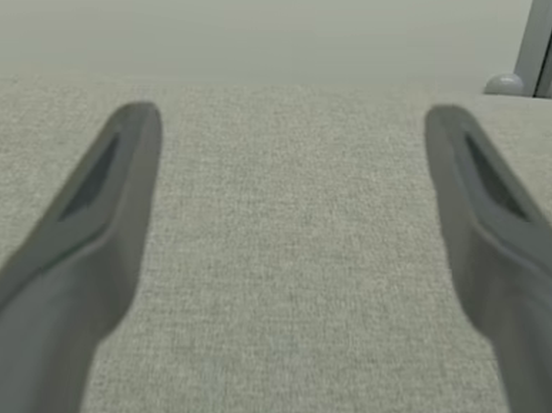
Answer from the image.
**Question:** Compare the depth of point x=437, y=410 and point x=504, y=27. Which is farther?
**Answer:** Point x=504, y=27.

**Question:** Depth of point x=401, y=304 from the viewer?
**Answer:** 27.4 centimetres.

**Question:** From where the camera is, is point x=251, y=100 the more distant one compared to point x=9, y=207?
**Answer:** Yep.

**Question:** dist point x=437, y=410 to point x=251, y=100?
**Answer:** 22.5 centimetres.

**Question:** How far is point x=9, y=207 located from point x=504, y=27?
**Answer:** 54.9 centimetres.

